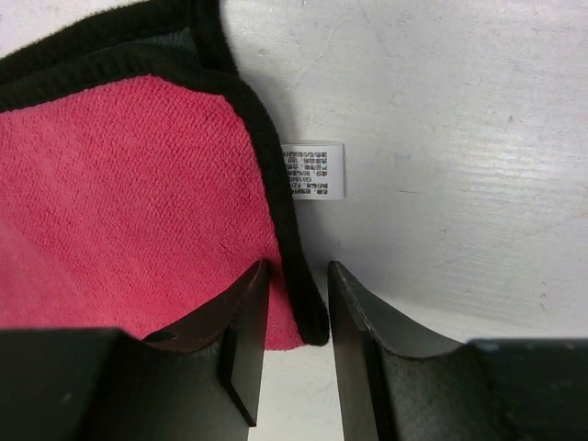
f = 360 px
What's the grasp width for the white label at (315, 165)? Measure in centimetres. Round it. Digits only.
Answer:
2
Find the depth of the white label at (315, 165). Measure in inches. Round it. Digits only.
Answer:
5
